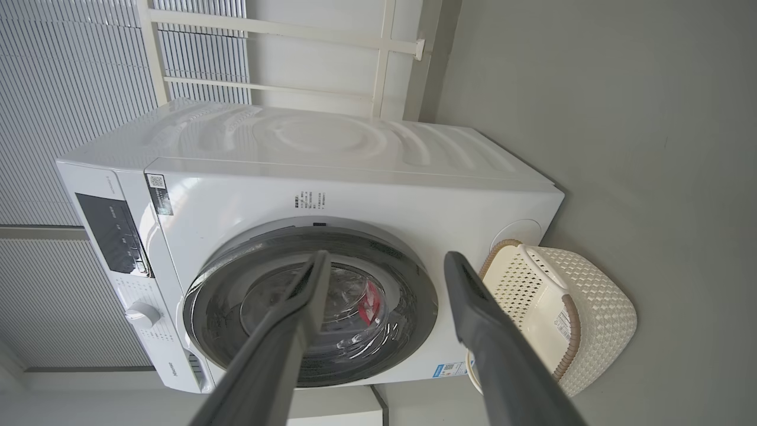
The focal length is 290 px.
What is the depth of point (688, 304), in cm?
33.0
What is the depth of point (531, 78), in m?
0.612
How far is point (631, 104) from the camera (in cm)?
39.9
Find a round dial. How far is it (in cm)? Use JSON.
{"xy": [141, 315], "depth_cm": 51.7}
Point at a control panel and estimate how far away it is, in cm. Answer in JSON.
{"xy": [112, 230], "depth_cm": 44.2}
